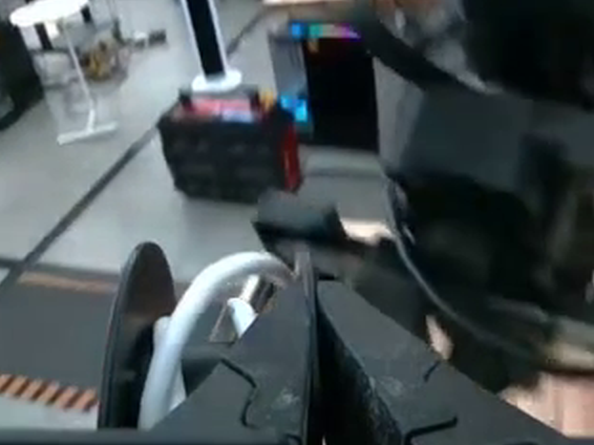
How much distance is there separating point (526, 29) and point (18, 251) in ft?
8.386

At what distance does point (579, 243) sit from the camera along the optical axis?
22.0 centimetres

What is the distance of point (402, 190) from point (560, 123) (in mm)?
53

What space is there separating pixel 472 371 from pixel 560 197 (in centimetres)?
6.7

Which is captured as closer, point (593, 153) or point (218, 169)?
point (593, 153)

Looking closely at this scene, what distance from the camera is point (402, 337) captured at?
83mm

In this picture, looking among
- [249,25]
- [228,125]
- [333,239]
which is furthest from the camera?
[249,25]

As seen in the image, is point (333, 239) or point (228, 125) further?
point (228, 125)

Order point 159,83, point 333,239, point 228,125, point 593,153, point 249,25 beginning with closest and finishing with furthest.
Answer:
point 593,153, point 333,239, point 228,125, point 159,83, point 249,25

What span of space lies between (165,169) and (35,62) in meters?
1.743

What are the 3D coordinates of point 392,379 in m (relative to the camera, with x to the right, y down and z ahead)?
(0.010, 0.017, 0.071)

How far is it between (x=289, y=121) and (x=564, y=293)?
2154 mm

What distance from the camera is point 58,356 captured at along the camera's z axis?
6.301 feet

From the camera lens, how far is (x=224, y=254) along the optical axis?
2259 mm

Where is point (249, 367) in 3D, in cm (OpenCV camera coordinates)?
(-0.6, 1.7, 7.3)

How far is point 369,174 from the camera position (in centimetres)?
252.5

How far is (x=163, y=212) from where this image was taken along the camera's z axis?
8.384 ft

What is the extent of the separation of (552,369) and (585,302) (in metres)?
0.026

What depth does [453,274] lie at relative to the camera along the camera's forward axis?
22.7 cm

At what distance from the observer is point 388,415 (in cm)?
6.4

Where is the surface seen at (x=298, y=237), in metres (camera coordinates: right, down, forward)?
(0.000, 0.006, 0.261)

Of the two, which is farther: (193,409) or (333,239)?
(333,239)

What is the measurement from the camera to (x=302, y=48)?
253.4 centimetres
